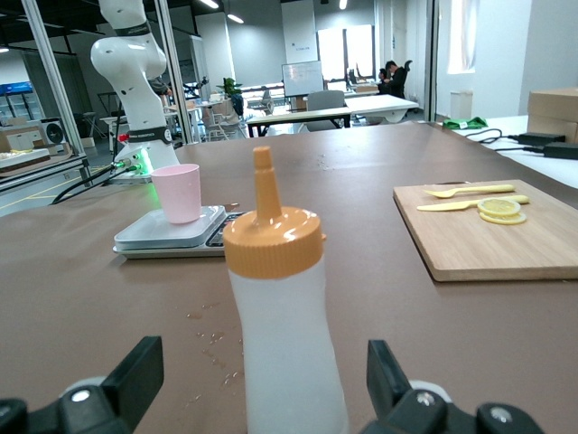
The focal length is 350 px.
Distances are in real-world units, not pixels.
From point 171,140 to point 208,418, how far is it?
0.98m

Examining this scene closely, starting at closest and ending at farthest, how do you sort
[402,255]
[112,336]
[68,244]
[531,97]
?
[112,336]
[402,255]
[68,244]
[531,97]

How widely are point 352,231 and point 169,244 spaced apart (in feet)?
0.93

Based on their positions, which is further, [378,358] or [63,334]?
[63,334]

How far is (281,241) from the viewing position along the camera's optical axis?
0.546 ft

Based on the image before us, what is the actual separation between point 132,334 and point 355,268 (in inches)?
10.67

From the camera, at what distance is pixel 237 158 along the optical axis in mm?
1261

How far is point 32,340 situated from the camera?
14.89 inches

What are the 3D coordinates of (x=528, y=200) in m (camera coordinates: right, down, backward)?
(0.375, -0.029, -0.547)

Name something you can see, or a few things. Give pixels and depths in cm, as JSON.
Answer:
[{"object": "bottle", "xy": [281, 308], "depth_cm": 17.7}]

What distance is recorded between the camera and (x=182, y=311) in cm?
40.0

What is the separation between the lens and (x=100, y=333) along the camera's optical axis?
378 mm

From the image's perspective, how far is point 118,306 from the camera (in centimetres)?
42.5

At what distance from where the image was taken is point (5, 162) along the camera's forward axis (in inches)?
61.65

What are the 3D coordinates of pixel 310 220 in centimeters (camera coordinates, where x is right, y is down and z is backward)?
(1.0, 0.1, -18.5)

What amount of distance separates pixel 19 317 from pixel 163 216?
0.810 feet

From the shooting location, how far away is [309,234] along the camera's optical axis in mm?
173

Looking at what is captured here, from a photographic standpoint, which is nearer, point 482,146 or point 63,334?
point 63,334
